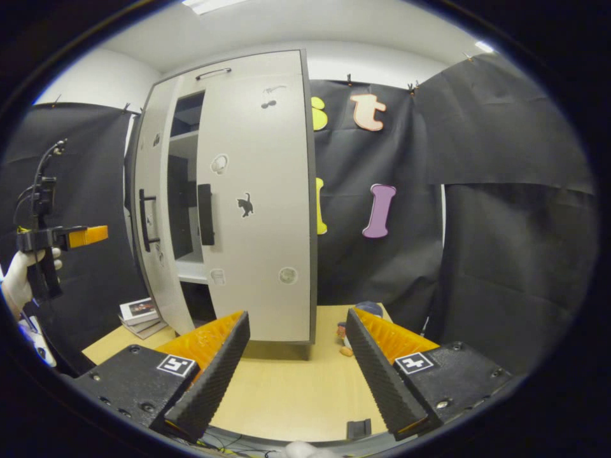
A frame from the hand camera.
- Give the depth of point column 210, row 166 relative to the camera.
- 0.389 meters
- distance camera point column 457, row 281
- 0.734 meters
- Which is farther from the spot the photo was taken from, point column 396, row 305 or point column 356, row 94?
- Point column 396, row 305
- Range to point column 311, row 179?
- 0.415 meters
